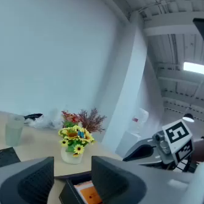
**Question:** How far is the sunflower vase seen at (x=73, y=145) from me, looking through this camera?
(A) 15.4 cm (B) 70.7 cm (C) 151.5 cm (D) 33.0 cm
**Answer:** (D) 33.0 cm

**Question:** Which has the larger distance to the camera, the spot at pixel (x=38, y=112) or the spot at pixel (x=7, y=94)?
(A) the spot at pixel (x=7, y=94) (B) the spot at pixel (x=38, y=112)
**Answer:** (B) the spot at pixel (x=38, y=112)

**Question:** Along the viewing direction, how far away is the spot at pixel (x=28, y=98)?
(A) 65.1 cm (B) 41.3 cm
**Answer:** (A) 65.1 cm

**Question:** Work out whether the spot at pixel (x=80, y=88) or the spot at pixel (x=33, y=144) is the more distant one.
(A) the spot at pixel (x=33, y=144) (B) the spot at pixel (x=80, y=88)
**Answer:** (B) the spot at pixel (x=80, y=88)

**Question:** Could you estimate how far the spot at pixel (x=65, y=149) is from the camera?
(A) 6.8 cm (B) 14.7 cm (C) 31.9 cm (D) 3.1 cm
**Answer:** (C) 31.9 cm

